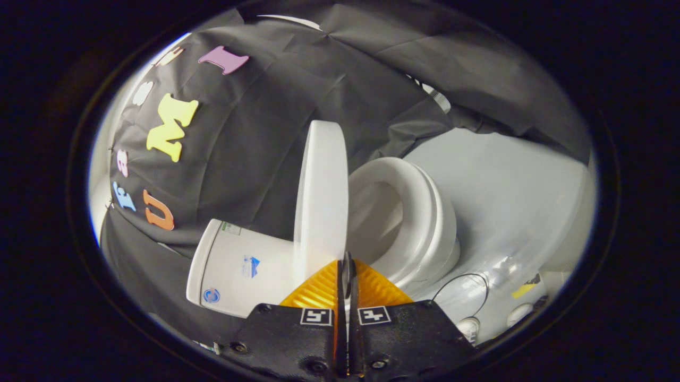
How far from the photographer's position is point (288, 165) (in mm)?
955

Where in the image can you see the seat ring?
(419, 212)

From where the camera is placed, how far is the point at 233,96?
1.950ft

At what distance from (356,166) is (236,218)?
0.917 meters

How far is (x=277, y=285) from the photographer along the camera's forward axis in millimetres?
390

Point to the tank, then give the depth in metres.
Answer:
(239,268), 0.372 metres

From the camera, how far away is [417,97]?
0.723 meters

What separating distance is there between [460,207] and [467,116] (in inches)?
20.00

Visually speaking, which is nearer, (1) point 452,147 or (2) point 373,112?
(1) point 452,147

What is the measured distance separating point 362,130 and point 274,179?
24.25 inches

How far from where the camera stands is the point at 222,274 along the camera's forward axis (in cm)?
32.0

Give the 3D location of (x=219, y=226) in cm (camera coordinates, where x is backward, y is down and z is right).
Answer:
(-45.0, 12.7, -42.3)

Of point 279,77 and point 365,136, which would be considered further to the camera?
point 365,136

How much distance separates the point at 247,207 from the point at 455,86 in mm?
1309

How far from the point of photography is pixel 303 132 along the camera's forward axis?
0.872 metres

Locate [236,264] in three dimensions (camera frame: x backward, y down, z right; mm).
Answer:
(-376, 235, -313)

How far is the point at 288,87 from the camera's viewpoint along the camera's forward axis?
2.261 feet

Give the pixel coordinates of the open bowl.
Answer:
[374,222]

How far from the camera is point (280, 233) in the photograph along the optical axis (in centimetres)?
120.8

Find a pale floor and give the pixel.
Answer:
[510,191]

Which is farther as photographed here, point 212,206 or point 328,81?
point 212,206
